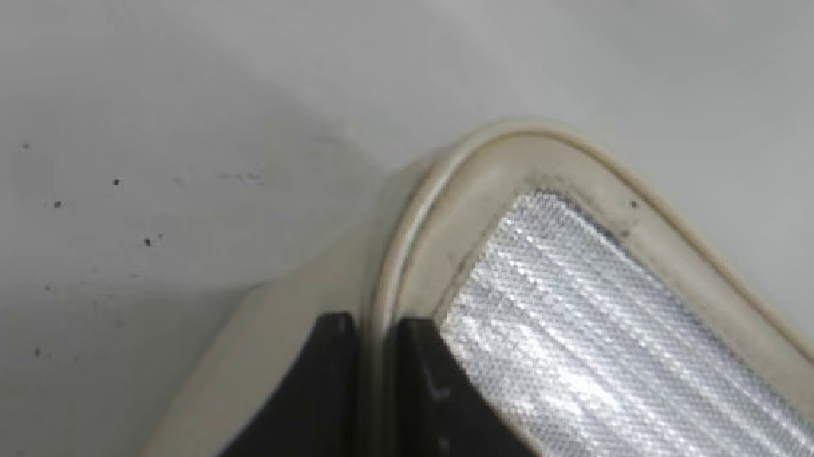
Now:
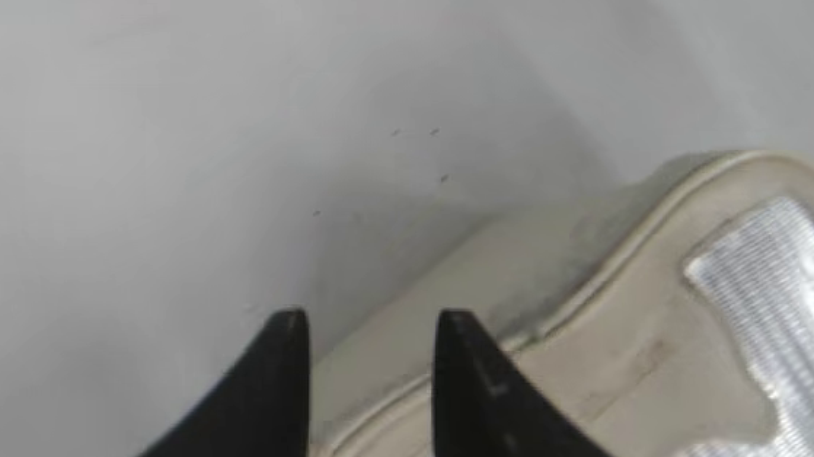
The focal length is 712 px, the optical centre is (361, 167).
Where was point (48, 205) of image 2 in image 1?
out of view
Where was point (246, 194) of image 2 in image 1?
out of view
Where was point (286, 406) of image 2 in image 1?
on the gripper
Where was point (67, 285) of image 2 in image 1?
out of view
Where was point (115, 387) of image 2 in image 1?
out of view
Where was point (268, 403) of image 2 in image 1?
on the gripper
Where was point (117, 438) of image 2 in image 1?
out of view
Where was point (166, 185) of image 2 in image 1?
out of view
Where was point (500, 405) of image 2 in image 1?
on the gripper
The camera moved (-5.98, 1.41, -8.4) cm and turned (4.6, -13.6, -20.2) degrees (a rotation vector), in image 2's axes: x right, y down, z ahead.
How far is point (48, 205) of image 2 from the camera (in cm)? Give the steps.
Same point in image 1: out of view, so can't triangulate
Estimated depth ≈ 30.9 cm
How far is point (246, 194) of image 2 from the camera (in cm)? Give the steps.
Same point in image 1: out of view, so can't triangulate
Estimated depth ≈ 32.2 cm
